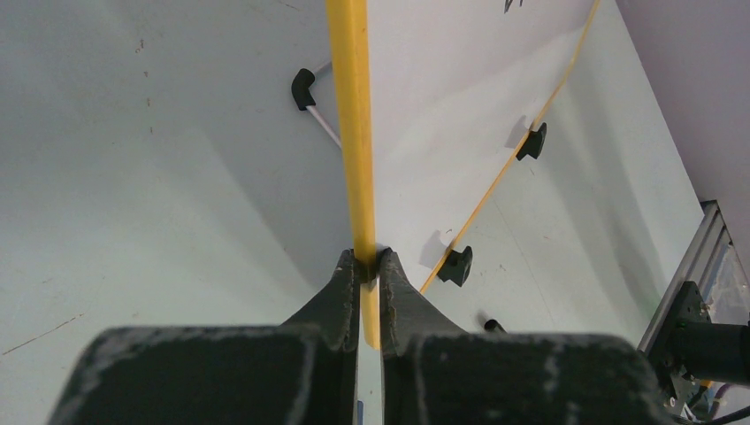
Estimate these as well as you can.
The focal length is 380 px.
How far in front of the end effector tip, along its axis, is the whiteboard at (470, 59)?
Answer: 4.6 cm
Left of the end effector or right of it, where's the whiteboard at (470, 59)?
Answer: Right
